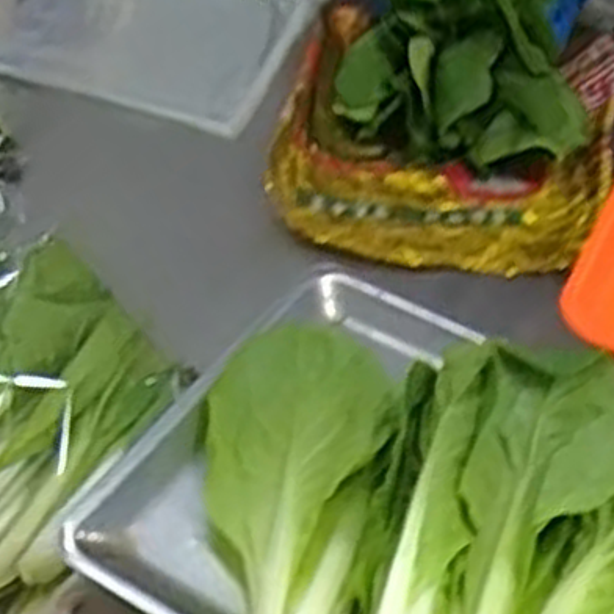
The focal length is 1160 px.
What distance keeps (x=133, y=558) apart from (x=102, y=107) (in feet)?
1.684

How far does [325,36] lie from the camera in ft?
3.084

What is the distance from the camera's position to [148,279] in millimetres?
1047

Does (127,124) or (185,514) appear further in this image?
(127,124)

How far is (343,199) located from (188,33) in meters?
0.256

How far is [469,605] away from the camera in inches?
19.57

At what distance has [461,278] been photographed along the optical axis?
32.71 inches

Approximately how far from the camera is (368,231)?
84.5 centimetres

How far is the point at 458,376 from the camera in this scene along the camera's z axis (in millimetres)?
549

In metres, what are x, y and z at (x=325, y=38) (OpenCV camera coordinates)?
(0.013, -0.211, 0.940)

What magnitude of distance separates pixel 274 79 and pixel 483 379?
1.618ft

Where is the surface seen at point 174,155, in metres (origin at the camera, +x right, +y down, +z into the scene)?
(-0.110, -0.124, 0.969)

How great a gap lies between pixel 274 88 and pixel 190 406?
442 mm

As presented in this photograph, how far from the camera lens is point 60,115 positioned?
96.0 centimetres

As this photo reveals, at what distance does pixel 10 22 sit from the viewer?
102.2 centimetres

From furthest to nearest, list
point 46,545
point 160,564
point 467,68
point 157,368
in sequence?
point 467,68 → point 157,368 → point 46,545 → point 160,564

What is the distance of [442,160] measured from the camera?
0.902m

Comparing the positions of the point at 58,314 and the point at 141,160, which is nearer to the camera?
the point at 58,314

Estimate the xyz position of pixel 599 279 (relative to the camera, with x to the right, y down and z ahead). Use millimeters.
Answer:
(161, -15, 661)

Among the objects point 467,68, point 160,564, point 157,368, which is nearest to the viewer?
point 160,564

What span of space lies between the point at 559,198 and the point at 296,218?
0.198 metres

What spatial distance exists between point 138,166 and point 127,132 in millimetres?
33

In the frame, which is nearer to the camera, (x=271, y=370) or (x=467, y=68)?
(x=271, y=370)
